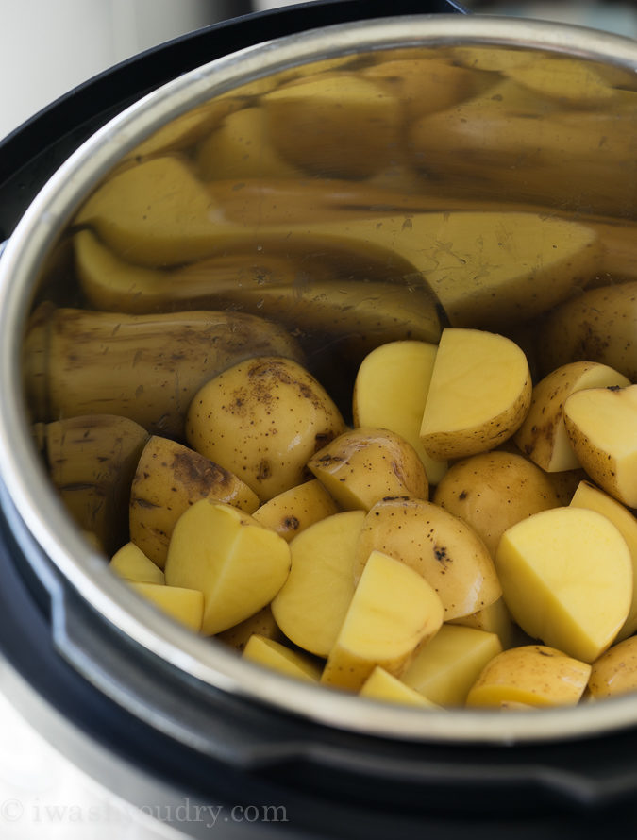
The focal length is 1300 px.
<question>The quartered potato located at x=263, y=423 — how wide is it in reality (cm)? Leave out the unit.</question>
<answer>5.3</answer>
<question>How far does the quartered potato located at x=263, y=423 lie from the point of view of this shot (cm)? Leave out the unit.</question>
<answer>43.6</answer>
